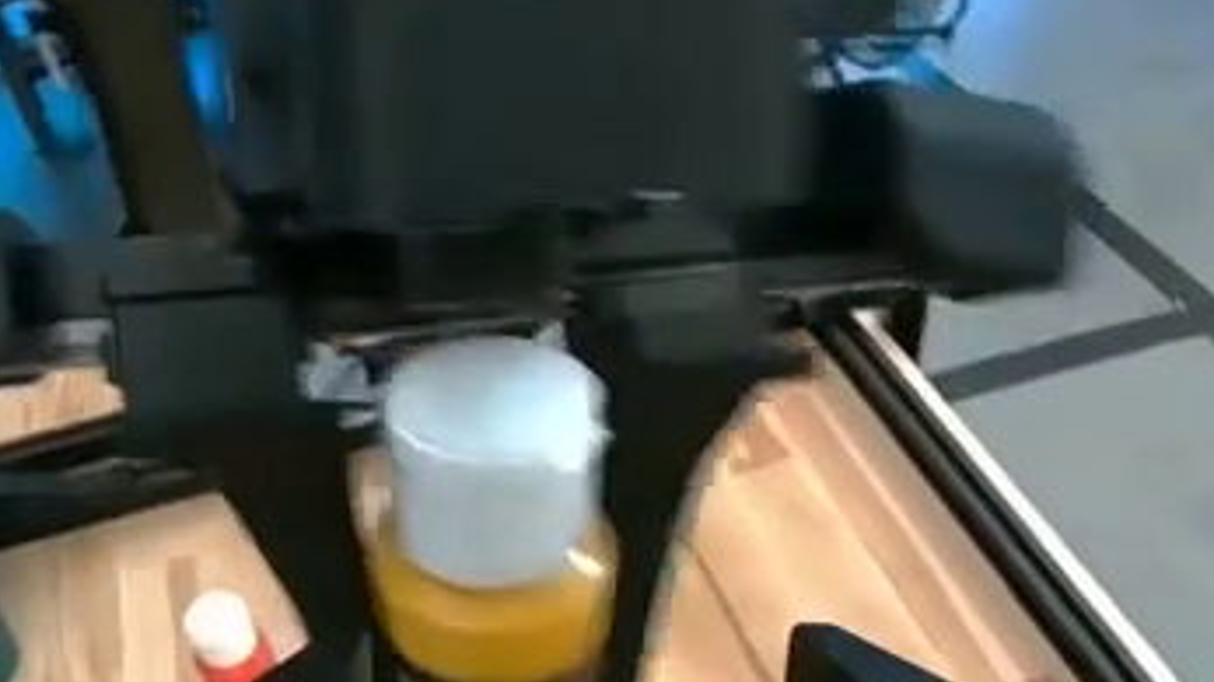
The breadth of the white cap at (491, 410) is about 2.6 centimetres.
